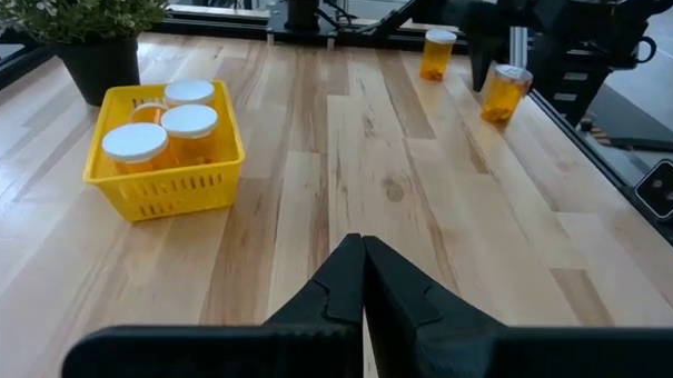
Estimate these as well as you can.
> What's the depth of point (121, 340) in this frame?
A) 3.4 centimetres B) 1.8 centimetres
A
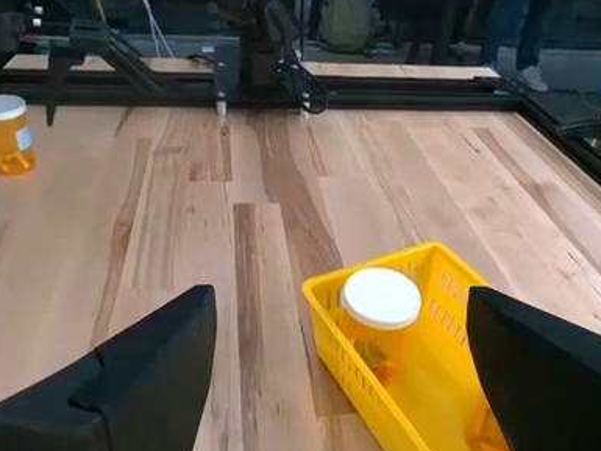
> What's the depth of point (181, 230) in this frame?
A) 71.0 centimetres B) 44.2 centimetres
B
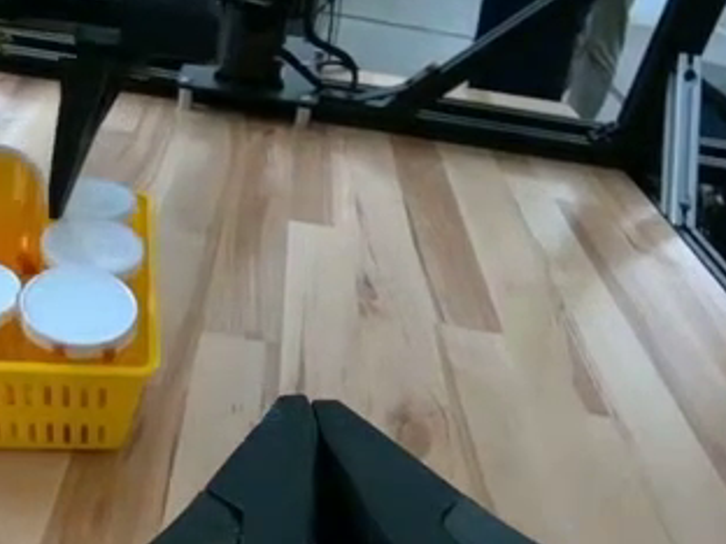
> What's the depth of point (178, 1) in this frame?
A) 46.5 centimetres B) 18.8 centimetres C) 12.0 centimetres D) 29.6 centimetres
D
